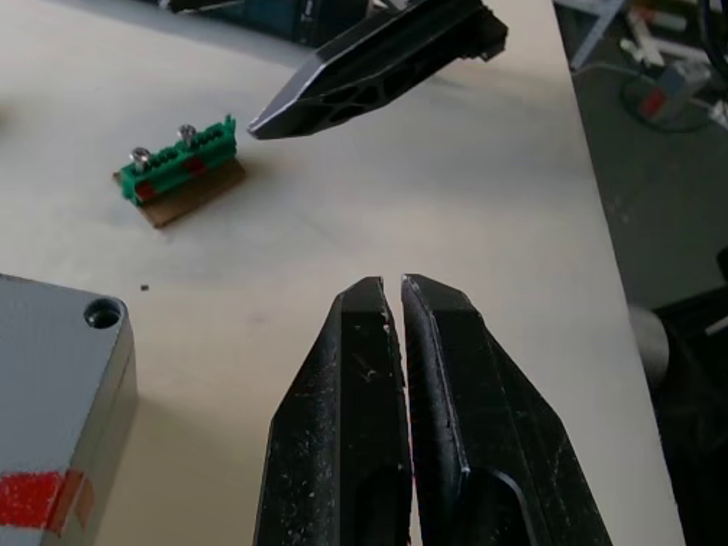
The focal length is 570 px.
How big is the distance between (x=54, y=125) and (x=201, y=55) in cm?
7.6

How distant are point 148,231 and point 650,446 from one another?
199 mm

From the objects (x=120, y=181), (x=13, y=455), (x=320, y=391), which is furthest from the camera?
(x=120, y=181)

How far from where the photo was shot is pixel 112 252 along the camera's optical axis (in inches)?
7.52

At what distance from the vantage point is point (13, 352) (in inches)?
4.48

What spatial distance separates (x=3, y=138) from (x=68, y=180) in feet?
0.103

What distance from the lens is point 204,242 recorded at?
0.205m

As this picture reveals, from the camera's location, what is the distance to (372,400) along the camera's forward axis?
0.067 m

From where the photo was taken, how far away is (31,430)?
0.352 feet

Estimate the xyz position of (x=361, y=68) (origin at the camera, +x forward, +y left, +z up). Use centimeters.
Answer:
(19.1, 0.1, 6.9)

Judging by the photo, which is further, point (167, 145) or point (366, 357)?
point (167, 145)

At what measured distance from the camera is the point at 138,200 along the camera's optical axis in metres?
0.201

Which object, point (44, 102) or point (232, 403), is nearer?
point (232, 403)

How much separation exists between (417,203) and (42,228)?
0.143m

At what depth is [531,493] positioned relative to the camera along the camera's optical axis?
0.060 m

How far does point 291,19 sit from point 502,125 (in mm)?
116

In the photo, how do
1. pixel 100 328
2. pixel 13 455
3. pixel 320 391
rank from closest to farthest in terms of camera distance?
pixel 320 391
pixel 13 455
pixel 100 328

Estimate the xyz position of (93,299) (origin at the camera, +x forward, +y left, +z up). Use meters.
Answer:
(0.125, 0.061, -0.006)

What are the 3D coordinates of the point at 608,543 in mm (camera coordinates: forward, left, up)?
(59, -25, -27)

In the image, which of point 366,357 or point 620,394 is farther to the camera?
point 620,394

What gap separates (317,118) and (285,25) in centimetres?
8.6

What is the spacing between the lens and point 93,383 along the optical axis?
0.377 feet

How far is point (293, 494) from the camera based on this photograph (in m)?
0.060
